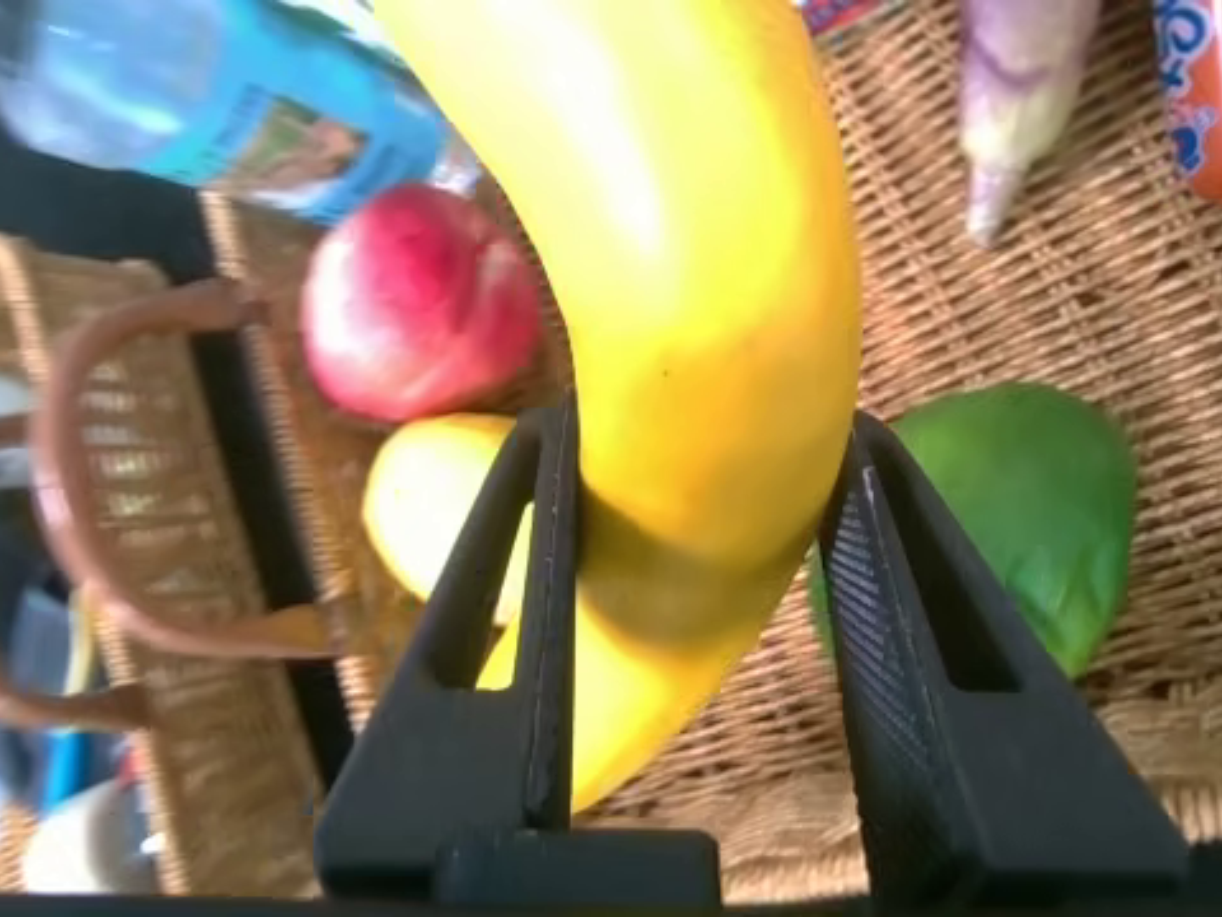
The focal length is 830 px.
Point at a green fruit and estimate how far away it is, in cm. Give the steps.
Location: (1027, 459)
Opposite edges: (981, 391), (1124, 598)
Size in the image = √((1124 − 981)² + (598 − 391)²) = 252 px
Actual size ≈ 5.2 cm
Depth = focal length × actual size / size in the image = 830 × 5.2 / 252 = 17.1 cm
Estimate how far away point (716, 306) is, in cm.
8.9
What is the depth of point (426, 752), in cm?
7.4
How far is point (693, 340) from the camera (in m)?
0.091
